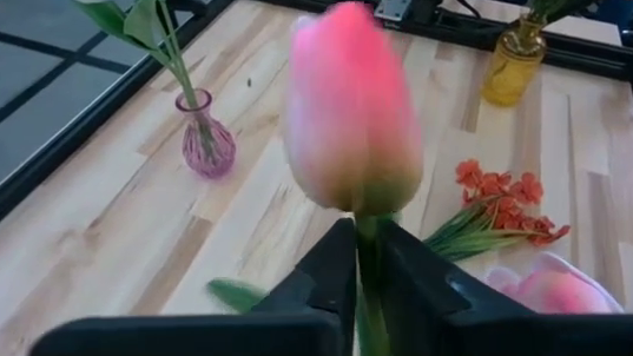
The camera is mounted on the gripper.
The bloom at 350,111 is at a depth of 9.2cm.
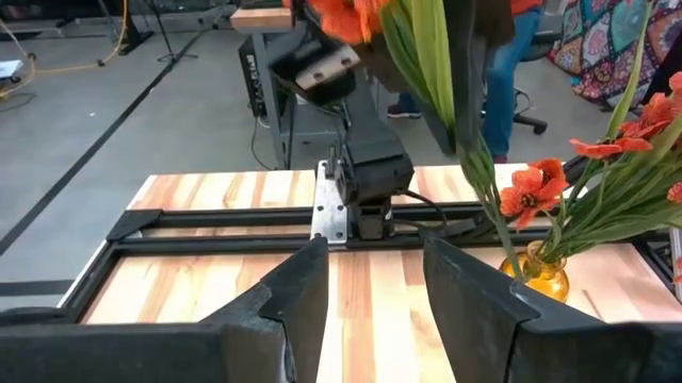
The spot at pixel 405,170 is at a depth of 40.4cm.
